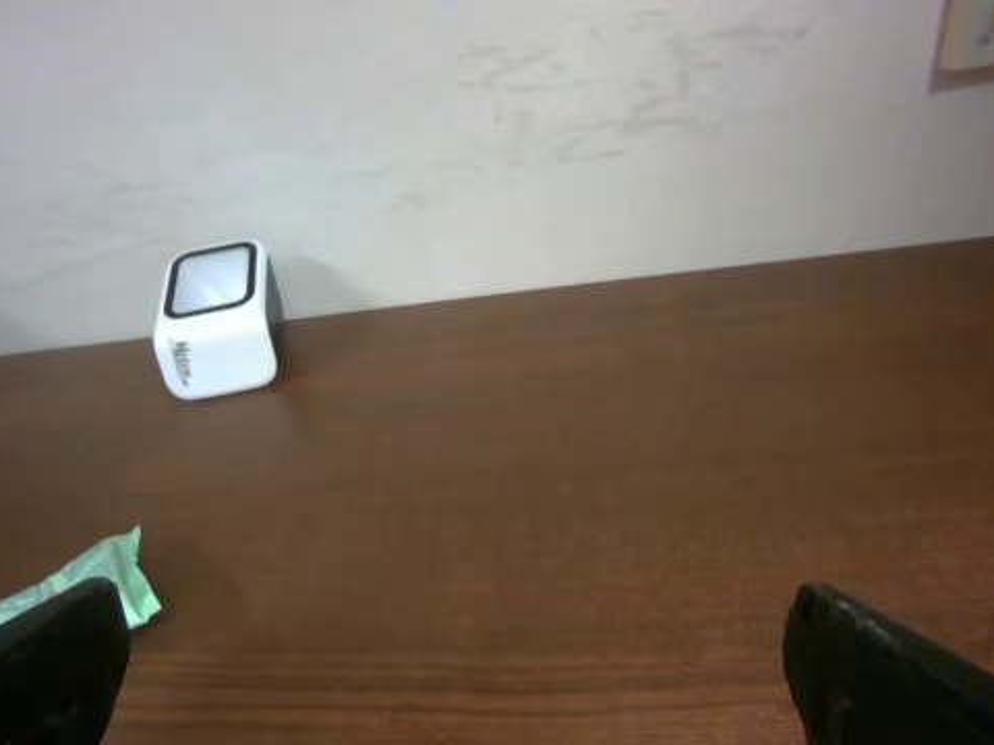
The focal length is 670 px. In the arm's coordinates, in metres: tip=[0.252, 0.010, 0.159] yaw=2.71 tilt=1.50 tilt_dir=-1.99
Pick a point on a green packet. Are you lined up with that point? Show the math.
Green packet: at (110, 559)
Going straight down, the gripper lands: below the picture
Error right in the picture ≈ -0.196 m
Error up in the picture ≈ 0.179 m
Picture right, in the arm's axes = (cos(yaw), sin(yaw)) = (cos(2.71), sin(2.71)) = (-0.908, 0.418)
Picture up, in the arm's axes = (-sin(yaw), cos(yaw)) = (-0.418, -0.908)
Move = error right * picture right + error up * picture up = -0.196 * (-0.908, 0.418) + 0.179 * (-0.418, -0.908) = (0.103, -0.244) m
Target = tip + move = (0.252, 0.010) + (0.103, -0.244) = (0.355, -0.234) m
Distance to move = sqrt(0.103^2 + (-0.244)^2) = 0.265 m
Lined up (within 0.02 m)? 0.265 >= 0.02, so no
